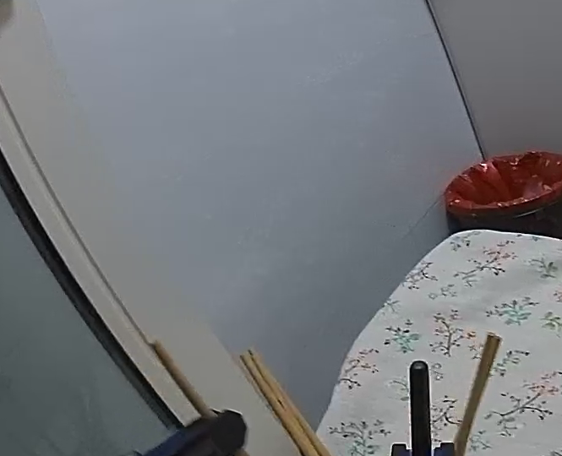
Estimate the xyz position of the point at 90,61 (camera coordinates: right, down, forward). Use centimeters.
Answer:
(-21.7, -18.7, 52.7)

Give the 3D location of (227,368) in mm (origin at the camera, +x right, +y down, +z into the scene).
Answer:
(-50, 122, 452)

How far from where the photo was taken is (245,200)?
65.9cm

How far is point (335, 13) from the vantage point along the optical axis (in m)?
0.807

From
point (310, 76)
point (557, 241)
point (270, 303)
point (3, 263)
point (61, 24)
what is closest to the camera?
point (3, 263)

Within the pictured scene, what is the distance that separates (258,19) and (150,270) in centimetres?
43.3

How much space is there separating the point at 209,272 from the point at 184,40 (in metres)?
0.285

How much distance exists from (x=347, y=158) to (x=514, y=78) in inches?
17.62

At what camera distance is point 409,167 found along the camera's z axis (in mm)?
907

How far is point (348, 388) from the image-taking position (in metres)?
0.501

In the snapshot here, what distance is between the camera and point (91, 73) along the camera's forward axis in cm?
52.8

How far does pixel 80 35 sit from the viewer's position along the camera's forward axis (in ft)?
1.704

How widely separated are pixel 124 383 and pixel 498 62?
92.4 cm

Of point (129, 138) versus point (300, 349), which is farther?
point (300, 349)

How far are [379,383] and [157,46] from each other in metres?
0.461

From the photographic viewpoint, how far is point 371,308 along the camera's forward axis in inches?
31.42

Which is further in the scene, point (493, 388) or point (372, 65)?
point (372, 65)

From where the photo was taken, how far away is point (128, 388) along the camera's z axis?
40.6cm

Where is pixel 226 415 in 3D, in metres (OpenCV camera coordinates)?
(-0.026, 0.080, 0.218)

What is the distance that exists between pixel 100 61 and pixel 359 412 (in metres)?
0.465

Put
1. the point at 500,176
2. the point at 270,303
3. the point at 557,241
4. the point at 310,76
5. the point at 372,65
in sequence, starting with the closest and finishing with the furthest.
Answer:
the point at 557,241 → the point at 270,303 → the point at 310,76 → the point at 372,65 → the point at 500,176

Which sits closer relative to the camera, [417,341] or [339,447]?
[339,447]

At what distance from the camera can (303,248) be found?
0.716 m
